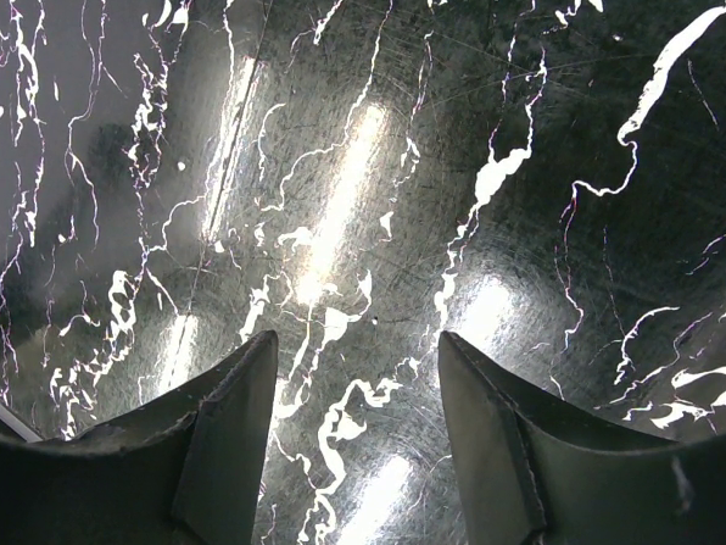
Of the two, the spot at (x=7, y=327) and the spot at (x=486, y=229), the one nearest the camera is the spot at (x=486, y=229).
The z-distance from the camera to the spot at (x=76, y=113) is 28.6 cm.
The camera is separated from the spot at (x=579, y=89) by 17.8 cm.
